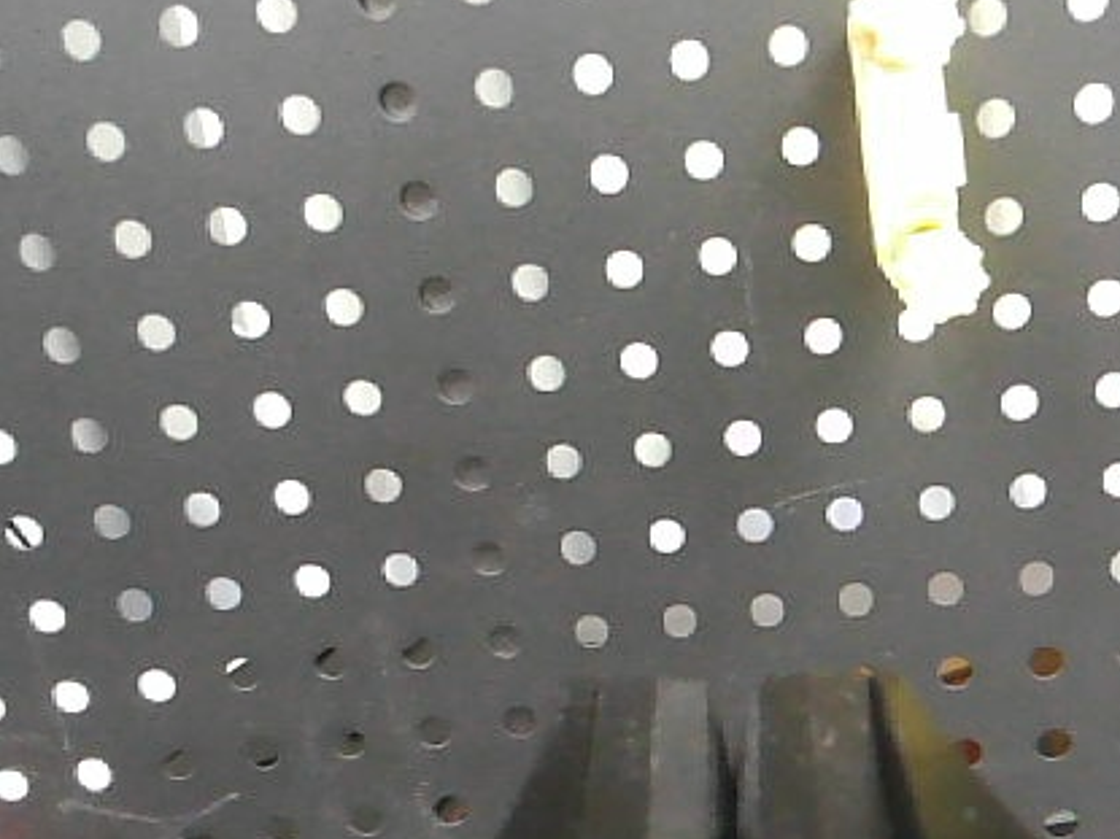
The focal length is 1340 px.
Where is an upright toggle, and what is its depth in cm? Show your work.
Position in the image: (908, 149)
Edge pixels: (862, 163), (962, 153)
Size in pixels = √((962 - 862)² + (163 - 153)²) = 100 px
Physical size ≈ 1.5 cm
Distance = focal length × physical size / size in pixels = 1340 × 1.5 / 100 = 20.1 cm
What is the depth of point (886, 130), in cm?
20.3
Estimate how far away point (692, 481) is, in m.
0.232
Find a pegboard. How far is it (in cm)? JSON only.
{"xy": [273, 354], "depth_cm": 22.7}
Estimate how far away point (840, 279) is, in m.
0.223
